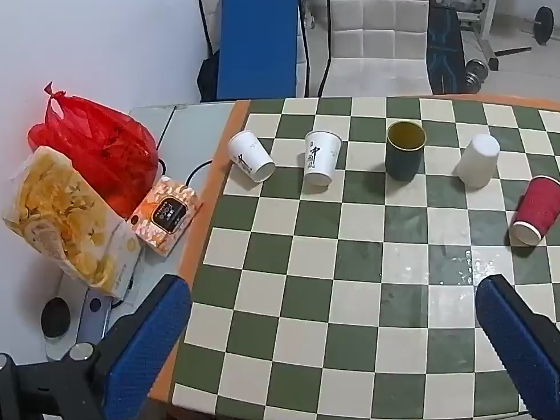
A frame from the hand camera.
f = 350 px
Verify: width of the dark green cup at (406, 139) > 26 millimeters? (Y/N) Y
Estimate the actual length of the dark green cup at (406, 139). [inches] 4 inches
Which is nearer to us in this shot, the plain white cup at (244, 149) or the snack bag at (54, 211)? The snack bag
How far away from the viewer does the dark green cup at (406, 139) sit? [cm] 63 centimeters
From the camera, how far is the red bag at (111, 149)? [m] 0.59 meters
